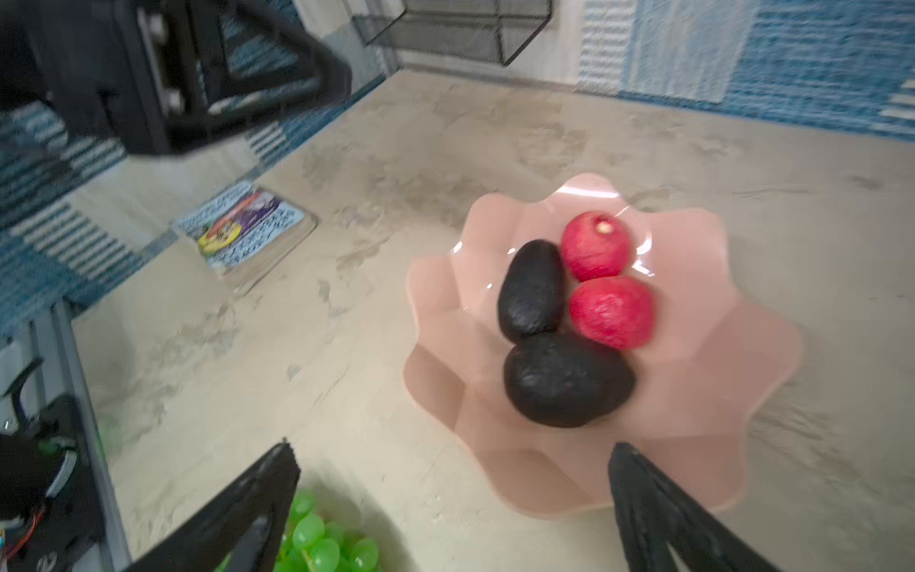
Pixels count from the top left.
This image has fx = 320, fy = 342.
### Would the avocado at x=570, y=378 survive a crop that discards everything to the left of the gripper?
Yes

### To separate the avocado from the gripper, is it good advice to move the avocado toward the camera image's right?
Yes

